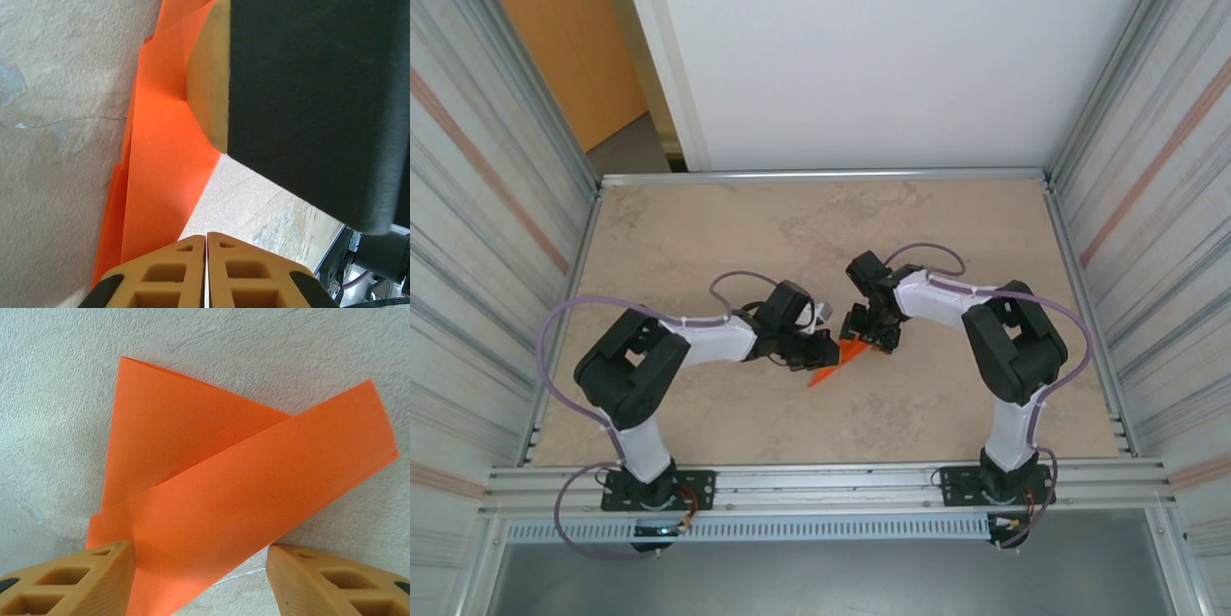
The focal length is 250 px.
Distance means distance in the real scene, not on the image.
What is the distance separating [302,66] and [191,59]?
0.143 ft

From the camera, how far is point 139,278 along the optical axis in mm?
63

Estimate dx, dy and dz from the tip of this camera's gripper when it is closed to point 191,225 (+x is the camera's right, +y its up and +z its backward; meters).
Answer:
(-0.006, -0.001, -0.028)

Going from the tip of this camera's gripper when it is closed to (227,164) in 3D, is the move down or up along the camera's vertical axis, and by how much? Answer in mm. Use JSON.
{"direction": "up", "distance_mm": 28}

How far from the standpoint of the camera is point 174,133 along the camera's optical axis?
94 mm

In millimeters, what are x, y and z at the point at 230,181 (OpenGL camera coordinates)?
(16, -16, -137)

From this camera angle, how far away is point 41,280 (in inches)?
3.04

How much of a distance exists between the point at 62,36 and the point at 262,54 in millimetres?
56

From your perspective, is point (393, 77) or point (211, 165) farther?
point (211, 165)

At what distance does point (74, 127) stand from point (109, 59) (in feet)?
0.079

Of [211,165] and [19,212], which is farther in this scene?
[211,165]

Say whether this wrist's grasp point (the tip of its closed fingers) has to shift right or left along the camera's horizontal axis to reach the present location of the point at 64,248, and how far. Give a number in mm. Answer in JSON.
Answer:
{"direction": "left", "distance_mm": 46}

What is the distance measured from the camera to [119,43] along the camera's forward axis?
3.13 inches

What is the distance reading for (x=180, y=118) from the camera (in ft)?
0.310

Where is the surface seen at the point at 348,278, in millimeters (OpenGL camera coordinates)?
(221, -190, -375)

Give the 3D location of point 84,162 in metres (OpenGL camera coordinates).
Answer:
(-0.038, -0.003, -0.080)

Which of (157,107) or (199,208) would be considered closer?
(157,107)

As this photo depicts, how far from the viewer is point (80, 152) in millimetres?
78

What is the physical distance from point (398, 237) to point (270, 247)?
24.7cm

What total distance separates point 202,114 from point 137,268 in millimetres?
45

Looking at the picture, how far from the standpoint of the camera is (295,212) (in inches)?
8.31

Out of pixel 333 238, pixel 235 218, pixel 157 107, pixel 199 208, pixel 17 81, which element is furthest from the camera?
pixel 333 238

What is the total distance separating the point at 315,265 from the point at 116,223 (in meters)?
0.274

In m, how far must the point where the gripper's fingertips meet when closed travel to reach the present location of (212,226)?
0.041

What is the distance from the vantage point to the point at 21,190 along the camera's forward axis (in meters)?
0.069

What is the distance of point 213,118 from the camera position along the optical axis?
6.0 cm

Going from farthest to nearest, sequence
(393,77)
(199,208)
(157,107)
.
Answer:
(199,208)
(157,107)
(393,77)
